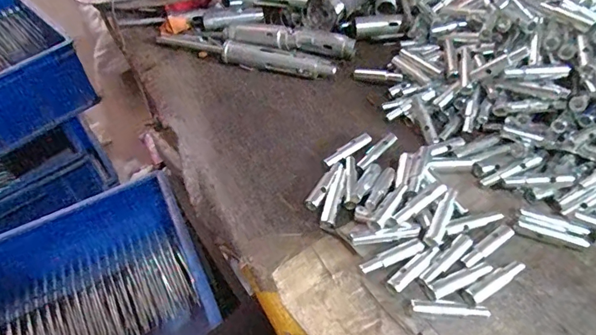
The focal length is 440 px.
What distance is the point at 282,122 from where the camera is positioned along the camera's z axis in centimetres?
43.3

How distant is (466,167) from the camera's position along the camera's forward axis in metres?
0.38

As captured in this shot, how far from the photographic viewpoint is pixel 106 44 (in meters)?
1.28

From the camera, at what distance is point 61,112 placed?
0.82 m

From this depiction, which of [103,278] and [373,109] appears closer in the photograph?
[373,109]

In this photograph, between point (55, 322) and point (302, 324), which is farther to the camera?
point (55, 322)

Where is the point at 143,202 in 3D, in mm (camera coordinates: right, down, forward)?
(-221, 50, 631)

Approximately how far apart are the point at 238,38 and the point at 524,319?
37.0 centimetres

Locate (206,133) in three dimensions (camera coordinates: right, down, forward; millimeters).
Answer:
(-84, -31, 404)

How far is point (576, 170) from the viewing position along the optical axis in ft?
1.19

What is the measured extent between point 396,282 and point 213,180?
168 millimetres

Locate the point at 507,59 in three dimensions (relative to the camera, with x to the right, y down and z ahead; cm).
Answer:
(18.0, -9.3, 37.9)

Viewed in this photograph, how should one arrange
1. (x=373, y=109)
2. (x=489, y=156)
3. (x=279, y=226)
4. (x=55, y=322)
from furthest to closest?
(x=55, y=322) → (x=373, y=109) → (x=489, y=156) → (x=279, y=226)

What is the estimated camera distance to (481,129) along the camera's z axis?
41.3 cm

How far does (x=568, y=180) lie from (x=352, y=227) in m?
0.18

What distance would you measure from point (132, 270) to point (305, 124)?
0.38 meters

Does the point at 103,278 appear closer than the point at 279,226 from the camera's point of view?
No

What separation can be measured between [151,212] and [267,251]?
0.36 metres

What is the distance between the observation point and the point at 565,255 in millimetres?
332

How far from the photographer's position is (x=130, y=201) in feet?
2.05

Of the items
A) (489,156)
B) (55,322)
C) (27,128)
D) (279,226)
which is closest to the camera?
(279,226)

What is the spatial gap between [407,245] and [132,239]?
1.487ft

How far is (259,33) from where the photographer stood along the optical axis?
47.7 cm
